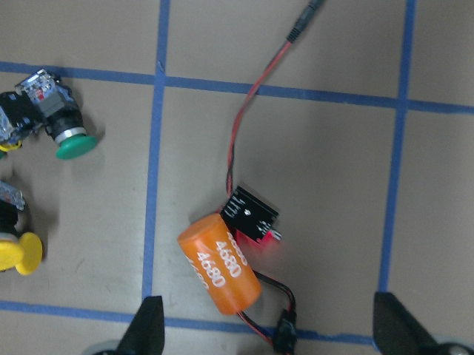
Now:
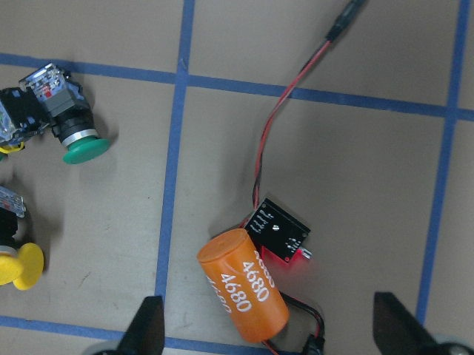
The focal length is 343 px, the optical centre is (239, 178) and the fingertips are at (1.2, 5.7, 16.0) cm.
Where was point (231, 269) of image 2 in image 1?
[206, 248]
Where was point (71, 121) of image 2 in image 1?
[62, 120]
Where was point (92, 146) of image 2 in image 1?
[81, 143]
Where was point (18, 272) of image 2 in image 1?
[19, 257]
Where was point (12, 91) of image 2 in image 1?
[8, 95]
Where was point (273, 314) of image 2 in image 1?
[246, 289]
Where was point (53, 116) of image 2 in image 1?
[46, 116]
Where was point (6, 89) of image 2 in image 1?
[3, 94]
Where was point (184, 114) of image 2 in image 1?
[163, 112]
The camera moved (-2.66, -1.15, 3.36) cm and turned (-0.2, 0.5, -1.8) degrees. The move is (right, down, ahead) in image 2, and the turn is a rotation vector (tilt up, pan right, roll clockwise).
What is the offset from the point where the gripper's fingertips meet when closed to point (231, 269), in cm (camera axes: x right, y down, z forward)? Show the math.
Match in image 1: (206, 248)
Lens distortion: small
Corrected for the turn = (206, 248) rotated by (0.2, -0.5, 1.8) degrees = (201, 246)
Shift in x = 201 - 231 = -30 px
Pixels from centre = 201 - 239 = -38 px
Depth = (focal length * move right - pixels from centre * move ahead) / shift = (343 * (-2.66) - (-38) * 3.36) / (-30) = (-912.38 - (-127.68)) / (-30) = -784.7 / (-30) = 26.2 cm
Right of the camera = (x - centre x) * depth / focal length = (231 - 239) * 26.2 / 343 = -0.6 cm
Down from the camera = (y - centre y) * depth / focal length = (269 - 178) * 26.2 / 343 = 7.0 cm
Offset = (right, down, depth) - fingertips = (-0.6, 7.0, 26.2) - (1.2, 5.7, 16.0) = (-1.8, 1.3, 10.2) cm
Would closing now pinch that exact spot? no
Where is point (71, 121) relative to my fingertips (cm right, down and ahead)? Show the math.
Match in image 1: (62, 120)
Lens distortion: small
Corrected for the turn = (62, 120) rotated by (0.2, -0.5, 1.8) degrees = (60, 113)
Shift in x = 60 - 71 = -11 px
Pixels from centre = 60 - 239 = -179 px
Depth = (focal length * move right - pixels from centre * move ahead) / shift = (343 * (-2.66) - (-179) * 3.36) / (-11) = (-912.38 - (-601.44)) / (-11) = -310.94 / (-11) = 28.3 cm
Right of the camera = (x - centre x) * depth / focal length = (71 - 239) * 28.3 / 343 = -13.9 cm
Down from the camera = (y - centre y) * depth / focal length = (121 - 178) * 28.3 / 343 = -4.7 cm
Offset = (right, down, depth) - fingertips = (-13.9, -4.7, 28.3) - (1.2, 5.7, 16.0) = (-15.1, -10.4, 12.3) cm
Would closing now pinch that exact spot? no
